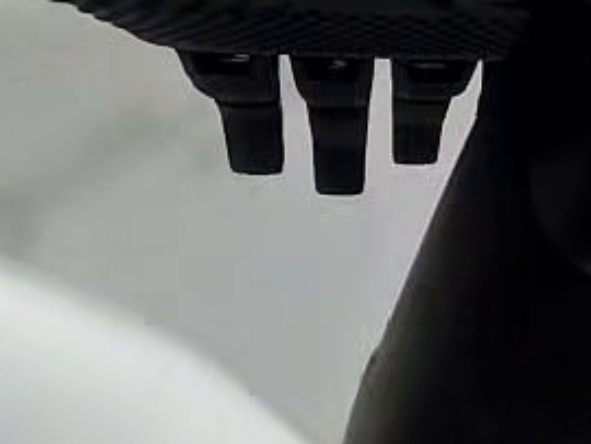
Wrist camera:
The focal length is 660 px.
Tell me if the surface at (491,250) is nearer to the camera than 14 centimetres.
yes
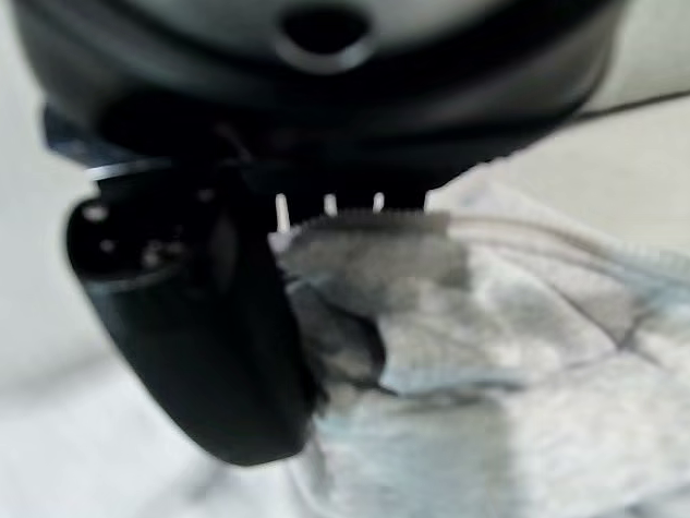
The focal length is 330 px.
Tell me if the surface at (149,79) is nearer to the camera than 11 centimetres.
yes
